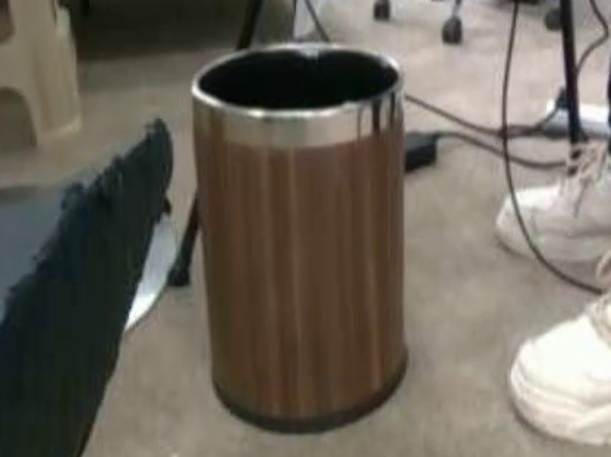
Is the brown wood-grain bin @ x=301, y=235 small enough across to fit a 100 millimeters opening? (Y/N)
N

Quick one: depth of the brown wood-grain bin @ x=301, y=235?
Depth: 652 millimeters.

